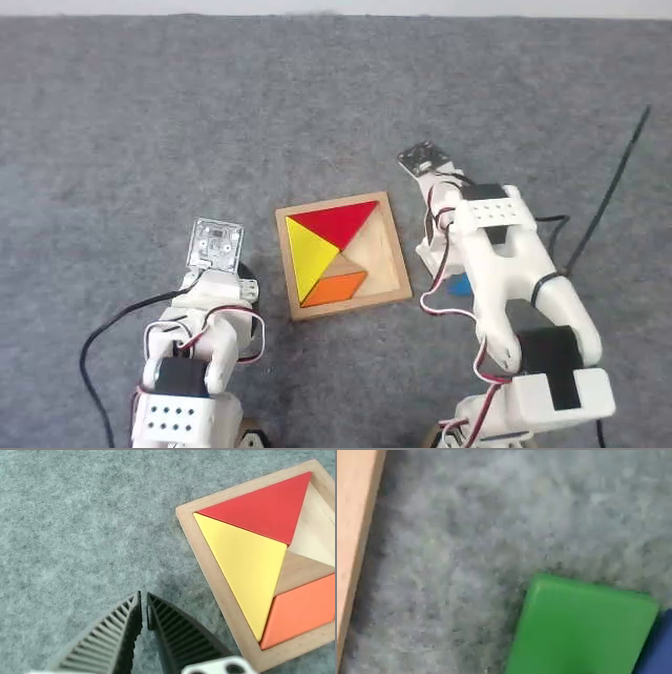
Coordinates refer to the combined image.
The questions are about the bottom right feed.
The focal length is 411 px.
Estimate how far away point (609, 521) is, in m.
0.110
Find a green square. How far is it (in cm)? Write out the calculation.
Pixel: (579, 636)
Edges: (517, 630), (638, 655)
Span in the image = √((638 - 517)² + (655 - 630)²) = 124 px
Physical span ≈ 3.4 cm
Distance = focal length · physical span / span in the image = 411 · 3.4 / 124 = 11.3 cm
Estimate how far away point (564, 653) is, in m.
0.115
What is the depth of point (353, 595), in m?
0.113
